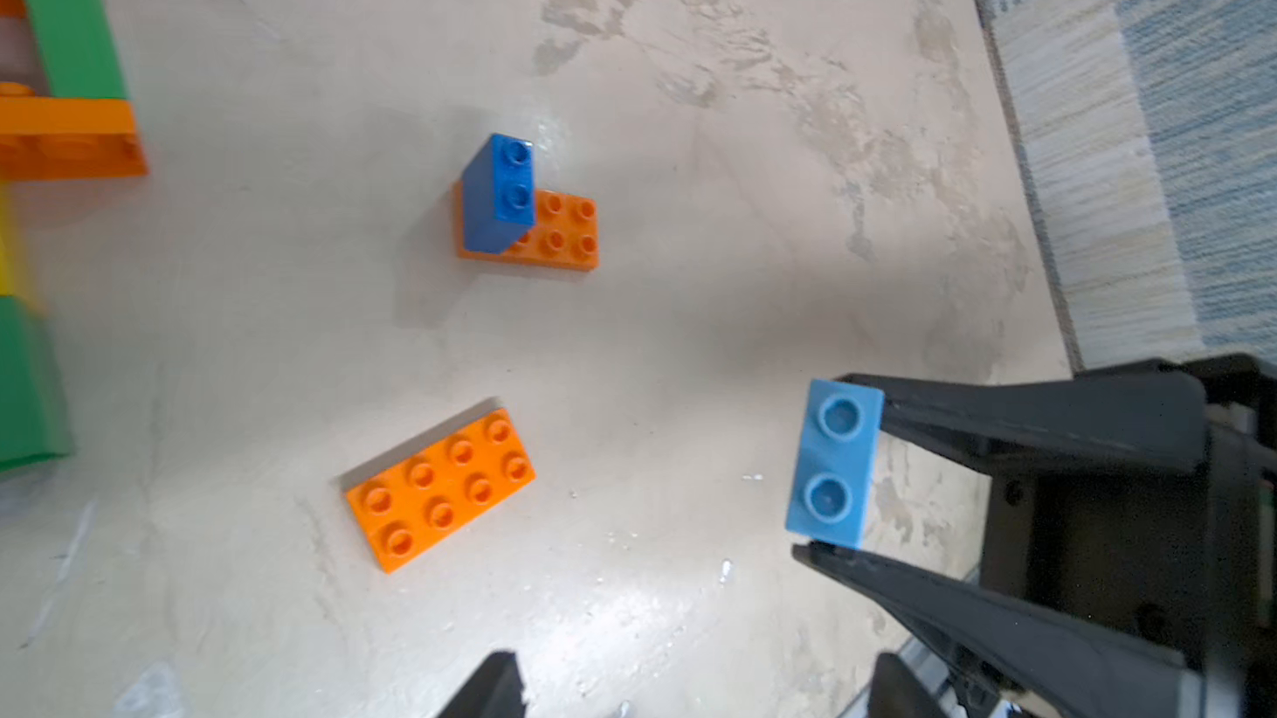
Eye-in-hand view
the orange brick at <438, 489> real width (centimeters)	3
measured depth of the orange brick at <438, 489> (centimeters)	23
